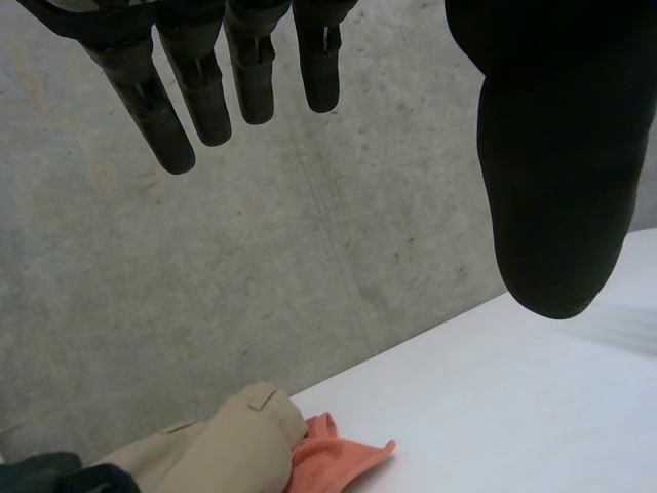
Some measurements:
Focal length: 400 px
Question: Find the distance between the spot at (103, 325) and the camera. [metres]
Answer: roughly 0.603 metres

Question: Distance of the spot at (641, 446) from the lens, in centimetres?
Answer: roughly 32.8 centimetres

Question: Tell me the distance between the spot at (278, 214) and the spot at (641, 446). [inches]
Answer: roughly 20.9 inches

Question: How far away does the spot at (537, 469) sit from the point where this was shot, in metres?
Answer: roughly 0.340 metres

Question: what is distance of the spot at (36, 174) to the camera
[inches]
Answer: roughly 22.7 inches

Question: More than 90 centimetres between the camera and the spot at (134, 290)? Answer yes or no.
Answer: no

